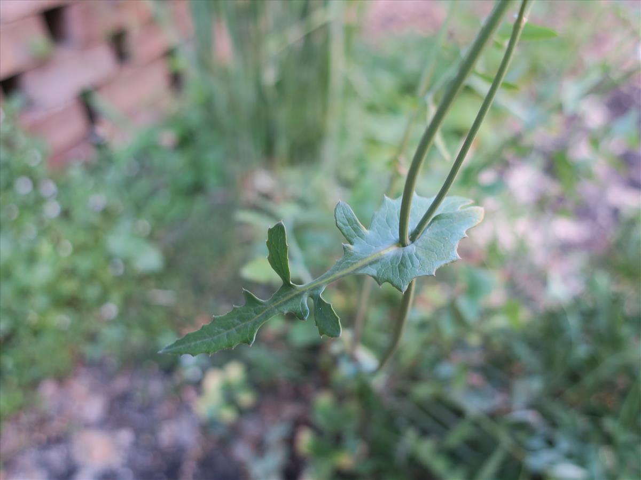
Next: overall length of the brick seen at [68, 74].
0.20 meters
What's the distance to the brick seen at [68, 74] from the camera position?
1.29 meters
